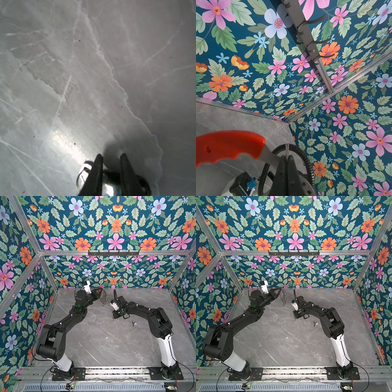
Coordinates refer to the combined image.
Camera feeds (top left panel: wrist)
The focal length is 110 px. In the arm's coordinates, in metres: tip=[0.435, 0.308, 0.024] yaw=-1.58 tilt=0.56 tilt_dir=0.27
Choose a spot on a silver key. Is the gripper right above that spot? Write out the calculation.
Silver key: at (107, 189)
Spot straight below the gripper: (110, 156)
Error right in the picture ≈ -0.002 m
Error up in the picture ≈ -0.025 m
Picture right, in the arm's axes = (cos(yaw), sin(yaw)) = (cos(-1.58), sin(-1.58)) = (-0.009, -1.000)
Picture up, in the arm's axes = (-sin(yaw), cos(yaw)) = (1.000, -0.009)
Move = error right × picture right + error up × picture up = -0.002 × (-0.009, -1.000) + (-0.025) × (1.000, -0.009) = (-0.025, 0.002) m
Goal = tip + move = (0.435, 0.308) + (-0.025, 0.002) = (0.410, 0.310) m
Length of the move = √((-0.025)² + 0.002²) = 0.025 m
Lined up (within 0.02 m)? 0.025 ≥ 0.02, so no
